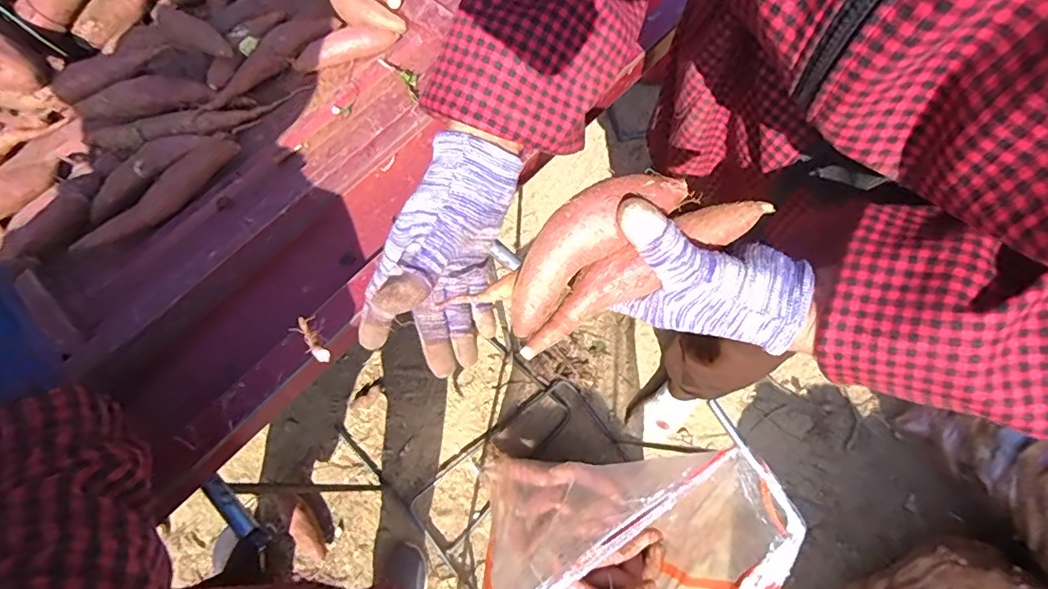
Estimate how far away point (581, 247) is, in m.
0.29
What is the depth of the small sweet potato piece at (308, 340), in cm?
36.1
